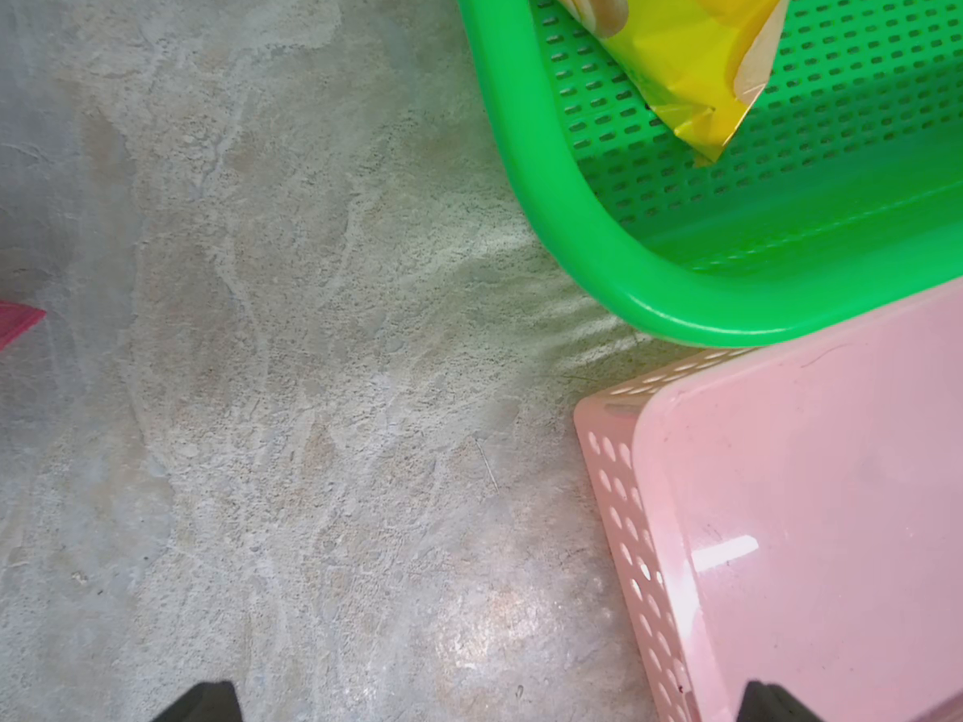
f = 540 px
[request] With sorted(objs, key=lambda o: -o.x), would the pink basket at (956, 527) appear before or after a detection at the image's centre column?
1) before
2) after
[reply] 1
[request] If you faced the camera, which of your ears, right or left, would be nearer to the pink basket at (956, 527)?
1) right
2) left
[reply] 2
